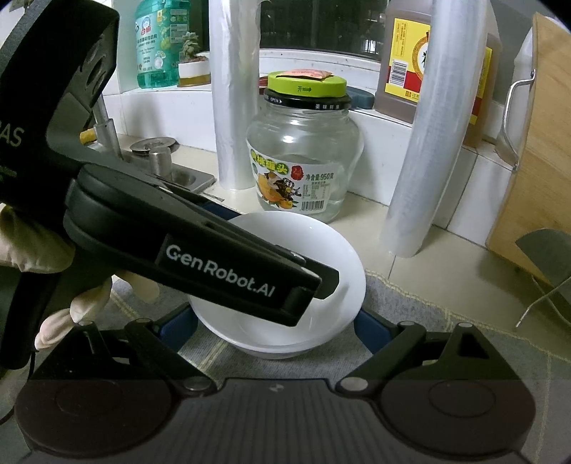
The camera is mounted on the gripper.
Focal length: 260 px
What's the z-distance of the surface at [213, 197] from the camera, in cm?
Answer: Estimated at 31.6 cm.
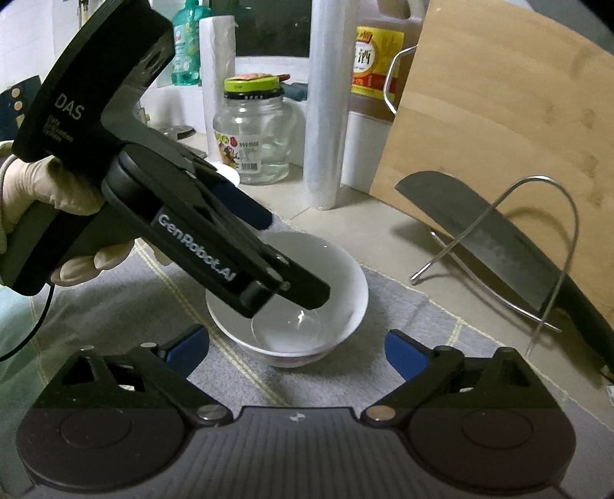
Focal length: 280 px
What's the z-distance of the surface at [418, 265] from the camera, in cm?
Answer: Estimated at 28.3 cm.
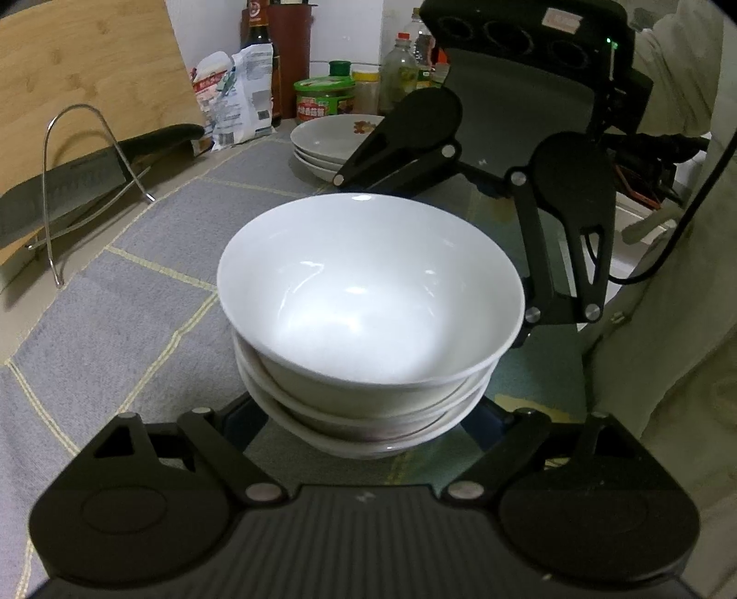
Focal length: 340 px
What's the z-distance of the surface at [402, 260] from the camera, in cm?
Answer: Estimated at 15.5 cm.
